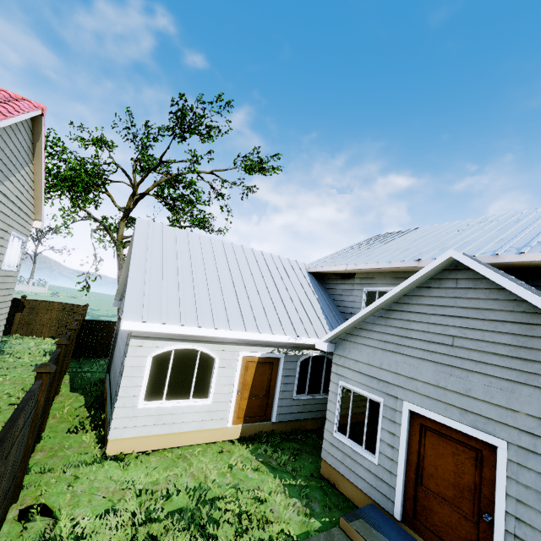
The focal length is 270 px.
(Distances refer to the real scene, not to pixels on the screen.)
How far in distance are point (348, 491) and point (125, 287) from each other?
10.8 m

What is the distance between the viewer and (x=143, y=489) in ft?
19.0

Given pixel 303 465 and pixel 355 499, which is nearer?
pixel 355 499

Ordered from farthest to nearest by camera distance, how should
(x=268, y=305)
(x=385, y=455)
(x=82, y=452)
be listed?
(x=268, y=305) → (x=82, y=452) → (x=385, y=455)

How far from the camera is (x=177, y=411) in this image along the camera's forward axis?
7.45m

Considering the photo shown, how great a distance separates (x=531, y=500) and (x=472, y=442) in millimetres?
876

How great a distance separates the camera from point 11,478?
4.26 metres

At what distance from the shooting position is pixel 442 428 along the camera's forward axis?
5098mm

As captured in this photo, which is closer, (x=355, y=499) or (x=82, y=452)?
(x=355, y=499)

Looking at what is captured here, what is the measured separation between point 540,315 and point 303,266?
959 cm

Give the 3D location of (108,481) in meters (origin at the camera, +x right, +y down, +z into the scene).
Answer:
(-3.49, 4.55, 5.83)

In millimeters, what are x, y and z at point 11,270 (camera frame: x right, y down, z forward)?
(-10094, 16, 10539)

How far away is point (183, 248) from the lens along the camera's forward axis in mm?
9758

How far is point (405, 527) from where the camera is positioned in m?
5.27

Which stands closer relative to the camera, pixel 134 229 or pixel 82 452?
pixel 82 452

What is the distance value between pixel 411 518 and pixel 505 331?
158 inches

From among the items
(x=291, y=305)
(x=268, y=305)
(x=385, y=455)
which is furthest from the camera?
(x=291, y=305)

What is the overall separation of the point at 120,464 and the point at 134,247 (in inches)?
228

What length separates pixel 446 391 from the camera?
5121mm

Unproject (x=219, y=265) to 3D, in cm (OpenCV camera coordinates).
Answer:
(-190, -20, 1005)

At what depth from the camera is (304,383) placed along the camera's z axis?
9.86 m

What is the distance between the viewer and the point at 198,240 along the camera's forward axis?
1062 centimetres

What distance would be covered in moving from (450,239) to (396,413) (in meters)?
6.91
